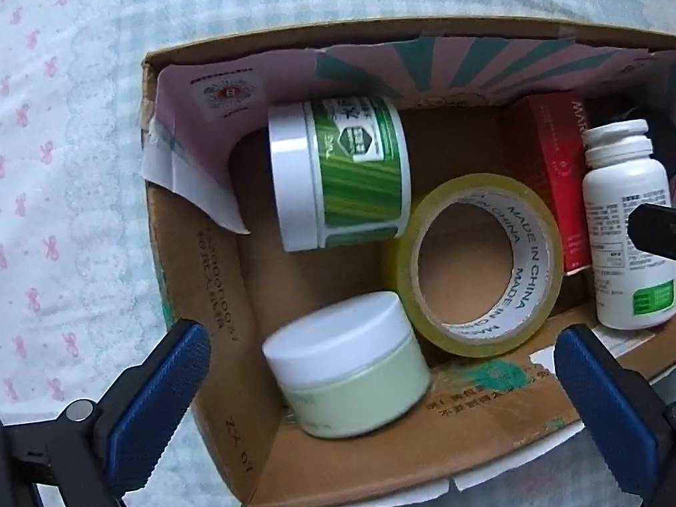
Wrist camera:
(1) If the robot finishes with the white pill bottle at (618,268) and moves on to the green-labelled jar at (338,174), is its sideways motion in the image to the right or left?
Solution: left
(2) Which side of the image centre is crowded by the white pill bottle at (618,268), right or left?
Solution: right
(3) To wedge a folded napkin into the gap between the green-labelled jar at (338,174) and the tape roll, which side of the tape roll should it go against, from the camera's view: left or right?
Solution: left
(4) Suppose a sheet of paper hides the photo's left half. Would most of the tape roll be hidden?
Solution: no
(5) If a depth image from this camera shows near things brighter, would the pale green jar at (348,367) appear brighter than the tape roll?
Solution: yes
